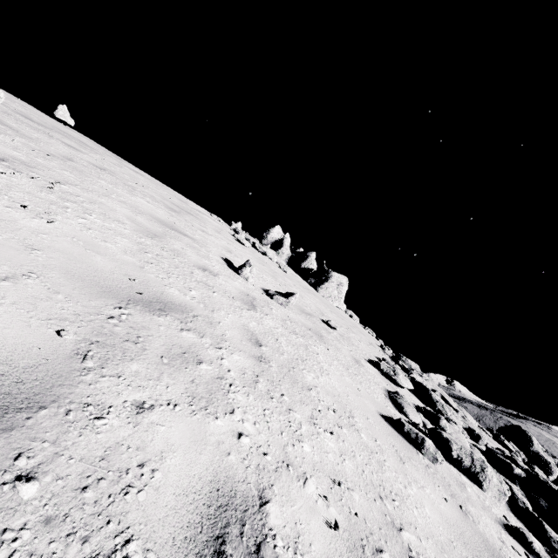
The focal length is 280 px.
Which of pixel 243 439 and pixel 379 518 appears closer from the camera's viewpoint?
pixel 243 439

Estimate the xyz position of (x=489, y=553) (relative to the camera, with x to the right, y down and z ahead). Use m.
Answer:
(2.01, 2.62, 2.67)

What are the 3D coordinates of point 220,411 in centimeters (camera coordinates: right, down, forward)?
(-43, 97, 204)

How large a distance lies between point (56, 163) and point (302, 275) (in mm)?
19909

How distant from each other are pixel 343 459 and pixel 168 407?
170 cm

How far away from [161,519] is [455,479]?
4.38m

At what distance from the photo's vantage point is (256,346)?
3.55 meters

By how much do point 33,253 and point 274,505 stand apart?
8.50ft

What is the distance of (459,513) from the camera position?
302 centimetres

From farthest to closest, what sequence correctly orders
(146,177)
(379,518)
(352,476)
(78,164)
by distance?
(146,177)
(78,164)
(352,476)
(379,518)

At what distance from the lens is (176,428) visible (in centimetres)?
165

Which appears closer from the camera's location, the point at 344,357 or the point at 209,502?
the point at 209,502

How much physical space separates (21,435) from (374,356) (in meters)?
9.60

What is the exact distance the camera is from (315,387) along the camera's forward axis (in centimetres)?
358

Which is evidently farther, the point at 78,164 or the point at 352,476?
the point at 78,164

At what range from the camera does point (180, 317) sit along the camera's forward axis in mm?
2926

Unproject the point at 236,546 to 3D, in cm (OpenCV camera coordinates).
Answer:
(-19, 122, 127)

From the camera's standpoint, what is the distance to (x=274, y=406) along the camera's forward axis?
256 centimetres

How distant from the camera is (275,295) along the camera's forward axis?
6.73 metres

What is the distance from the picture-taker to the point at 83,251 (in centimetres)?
286

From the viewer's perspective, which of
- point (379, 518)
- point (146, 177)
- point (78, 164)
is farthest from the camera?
point (146, 177)

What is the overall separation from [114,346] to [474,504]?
15.1 ft

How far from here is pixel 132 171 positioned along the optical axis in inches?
433
